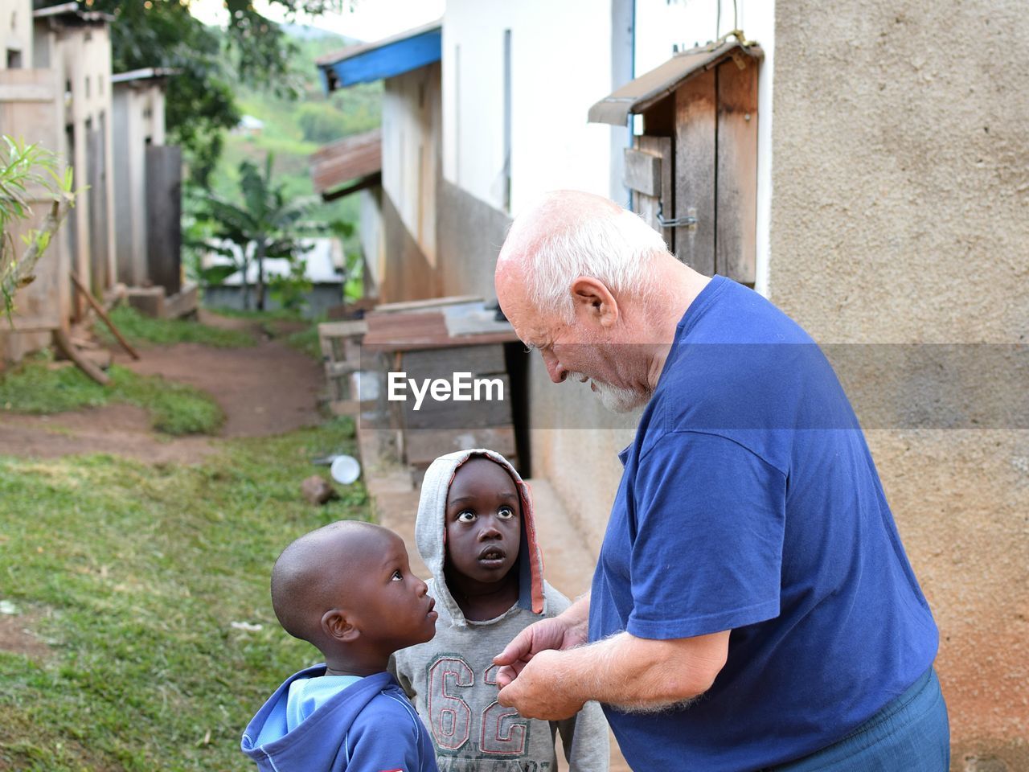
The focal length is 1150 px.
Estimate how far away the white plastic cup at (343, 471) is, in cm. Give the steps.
Edge pixels: (330, 469), (360, 469)
Physical span ≈ 21.0 cm
Span in the image = 360 − 330 = 30 px
Distance = focal length × physical span ÷ span in the image = 1150 × 21.0 ÷ 30 = 805.0 cm
